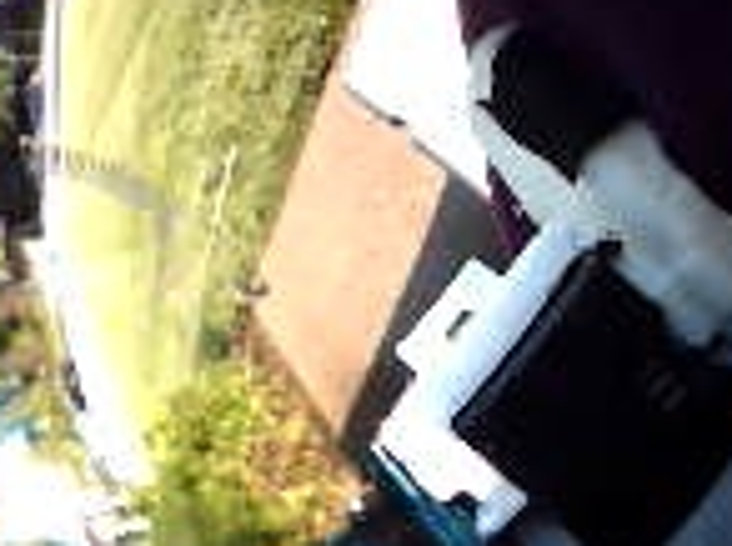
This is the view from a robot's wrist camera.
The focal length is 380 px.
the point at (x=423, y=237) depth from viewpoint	123.1 cm
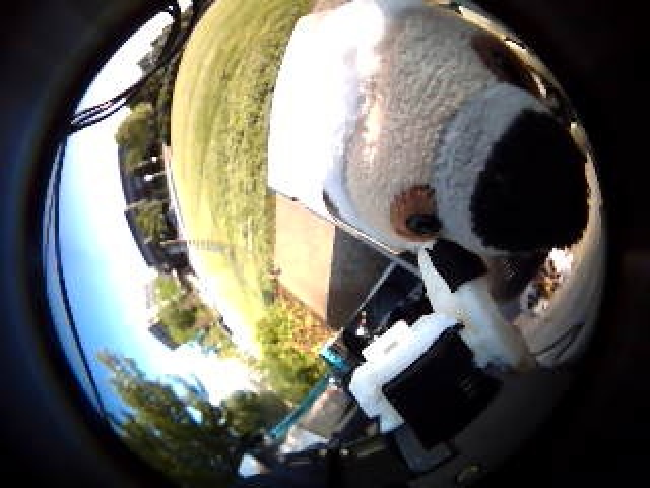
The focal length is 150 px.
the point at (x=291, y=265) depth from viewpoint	167.5 cm
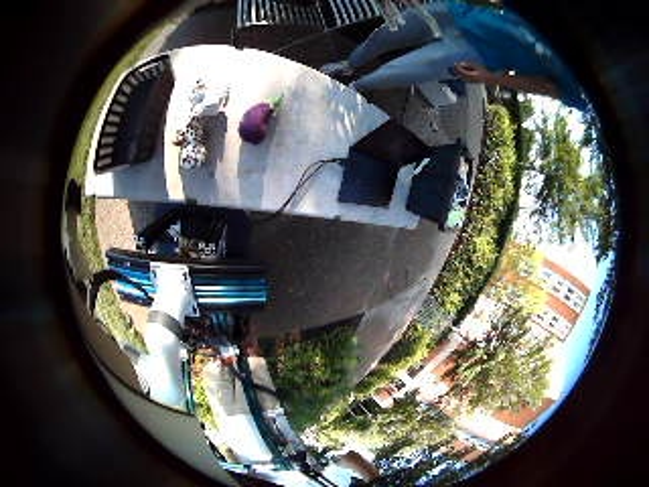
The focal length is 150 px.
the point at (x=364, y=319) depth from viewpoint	222.3 cm
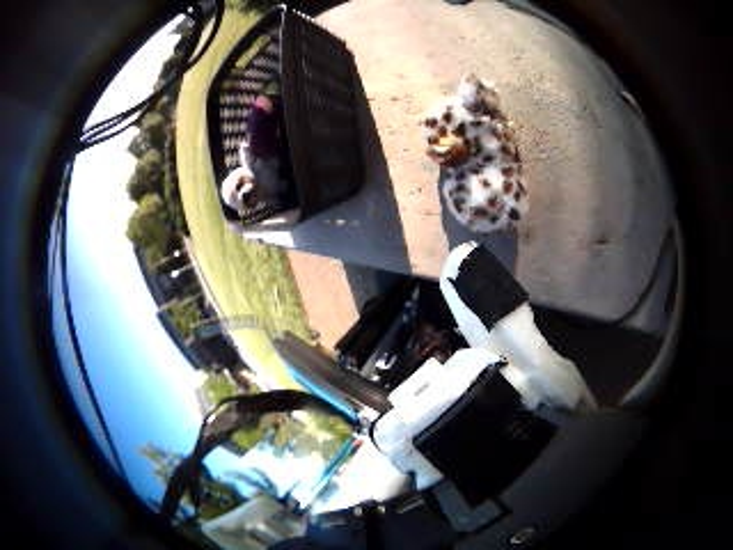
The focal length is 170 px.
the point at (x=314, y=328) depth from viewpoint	192.7 cm
